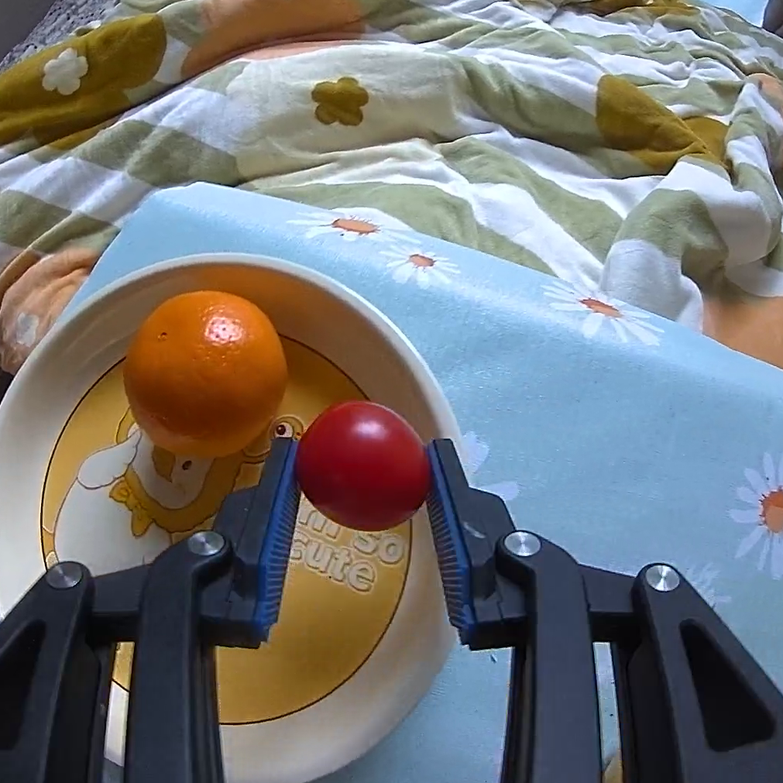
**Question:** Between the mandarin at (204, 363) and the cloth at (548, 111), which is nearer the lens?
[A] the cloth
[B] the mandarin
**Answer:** [B]

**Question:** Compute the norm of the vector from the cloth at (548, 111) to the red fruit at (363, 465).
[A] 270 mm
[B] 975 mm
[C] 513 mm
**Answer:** [C]

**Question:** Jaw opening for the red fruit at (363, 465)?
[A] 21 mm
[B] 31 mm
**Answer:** [B]

